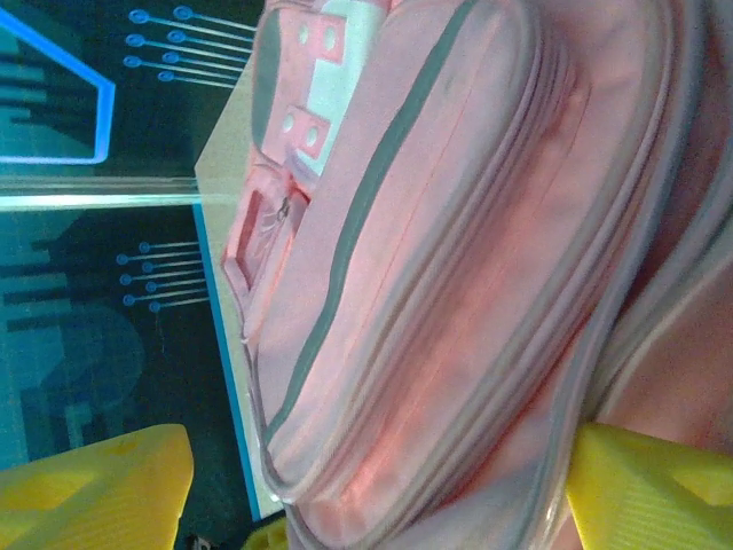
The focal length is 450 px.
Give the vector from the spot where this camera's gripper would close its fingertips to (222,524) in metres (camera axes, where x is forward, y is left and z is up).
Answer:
(0.687, 0.257, -0.395)

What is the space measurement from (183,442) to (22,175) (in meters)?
0.816

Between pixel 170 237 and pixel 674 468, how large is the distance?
0.878 meters

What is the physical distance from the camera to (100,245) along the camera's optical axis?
76.7cm

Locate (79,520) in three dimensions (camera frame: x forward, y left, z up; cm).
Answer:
(6.0, 3.9, -3.3)

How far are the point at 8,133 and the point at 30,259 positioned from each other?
0.213 meters

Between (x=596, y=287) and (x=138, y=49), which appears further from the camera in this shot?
(x=138, y=49)

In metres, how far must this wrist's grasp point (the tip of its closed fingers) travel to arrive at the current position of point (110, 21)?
0.532

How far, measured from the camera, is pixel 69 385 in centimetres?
70.4

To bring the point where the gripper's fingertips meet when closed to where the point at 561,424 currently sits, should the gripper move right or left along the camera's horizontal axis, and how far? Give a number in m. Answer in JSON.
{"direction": "right", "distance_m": 0.037}

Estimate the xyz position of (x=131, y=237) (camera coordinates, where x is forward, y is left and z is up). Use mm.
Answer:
(796, 424, 75)

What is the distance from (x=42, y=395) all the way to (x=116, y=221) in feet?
1.001

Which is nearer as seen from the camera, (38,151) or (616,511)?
(616,511)

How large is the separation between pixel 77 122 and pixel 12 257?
0.866 feet

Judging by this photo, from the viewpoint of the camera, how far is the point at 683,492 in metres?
0.063

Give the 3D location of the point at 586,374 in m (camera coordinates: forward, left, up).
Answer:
(0.089, -0.044, -0.019)

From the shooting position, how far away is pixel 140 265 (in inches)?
31.34

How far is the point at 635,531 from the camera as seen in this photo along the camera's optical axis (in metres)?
0.068

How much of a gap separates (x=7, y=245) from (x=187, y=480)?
80.8 centimetres

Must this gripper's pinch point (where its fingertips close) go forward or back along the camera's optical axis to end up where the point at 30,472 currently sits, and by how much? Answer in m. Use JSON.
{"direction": "back", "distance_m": 0.022}

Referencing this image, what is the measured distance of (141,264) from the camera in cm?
79.8

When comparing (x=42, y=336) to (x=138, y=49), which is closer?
(x=138, y=49)

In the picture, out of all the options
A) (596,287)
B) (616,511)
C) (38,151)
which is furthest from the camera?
(38,151)

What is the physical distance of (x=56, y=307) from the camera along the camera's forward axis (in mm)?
716

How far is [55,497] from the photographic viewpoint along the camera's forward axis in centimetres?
7.3

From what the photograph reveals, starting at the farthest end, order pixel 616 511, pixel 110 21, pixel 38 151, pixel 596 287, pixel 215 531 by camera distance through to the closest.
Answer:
1. pixel 215 531
2. pixel 38 151
3. pixel 110 21
4. pixel 596 287
5. pixel 616 511

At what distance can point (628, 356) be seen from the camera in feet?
0.293
